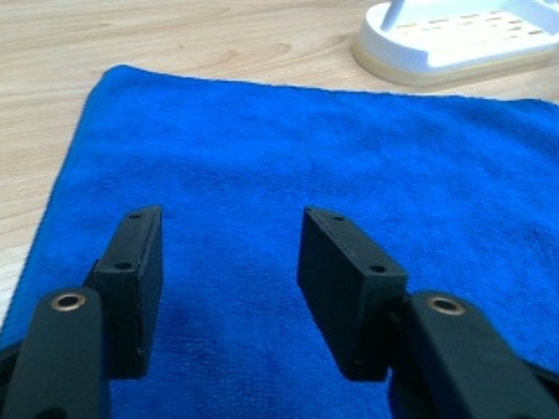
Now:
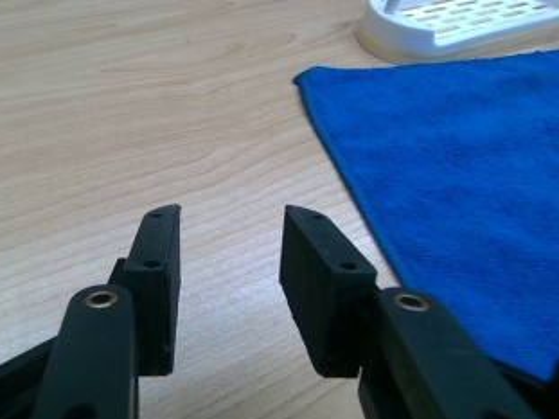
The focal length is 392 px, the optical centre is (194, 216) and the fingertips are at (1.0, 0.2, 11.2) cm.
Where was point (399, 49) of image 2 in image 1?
[394, 67]
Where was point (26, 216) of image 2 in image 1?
[1, 222]
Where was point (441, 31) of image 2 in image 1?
[436, 51]
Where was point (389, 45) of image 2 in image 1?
[383, 63]
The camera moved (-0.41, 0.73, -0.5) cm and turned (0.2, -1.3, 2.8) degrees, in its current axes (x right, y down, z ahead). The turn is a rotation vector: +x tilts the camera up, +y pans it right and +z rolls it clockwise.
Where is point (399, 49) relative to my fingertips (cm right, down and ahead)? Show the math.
In image 1: (394, 67)
Lens distortion: small
With the camera's turn undone = (394, 67) rotated by (-0.2, 1.3, -2.8) degrees = (397, 57)
Parallax in y = 57 − 49 = 8 px, too small to triangulate
Depth by eye ≈ 25.6 cm
Right of the camera ≈ 13.6 cm
Down from the camera ≈ -11.0 cm
Offset = (right, down, depth) − fingertips = (13.6, -11.0, 25.6) − (1.0, 0.2, 11.2) = (12.6, -11.2, 14.4) cm
Is that point where the fingertips would close? no
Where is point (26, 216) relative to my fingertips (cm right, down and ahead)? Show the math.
In image 1: (1, 222)
Lens distortion: small
With the camera's turn undone = (1, 222) rotated by (-0.2, 1.3, -2.8) degrees = (12, 232)
Parallax in y = 232 − 216 = 16 px
Pixels from centre = 232 − 216 = 16 px
Depth = (focal length × move down − pixels from centre × move ahead) ÷ parallax = (392 × 0.73 − 16 × (-0.5)) ÷ 16 = (286.16 − (-8)) ÷ 16 = 294.16 ÷ 16 = 18.4 cm
Right of the camera = (x − centre x) × depth ÷ focal length = (26 − 194) × 18.4 ÷ 392 = -7.9 cm
Down from the camera = (y − centre y) × depth ÷ focal length = (216 − 216) × 18.4 ÷ 392 = 0.0 cm
Offset = (right, down, depth) − fingertips = (-7.9, 0.0, 18.4) − (1.0, 0.2, 11.2) = (-8.9, -0.2, 7.2) cm
Is that point where the fingertips would close? no
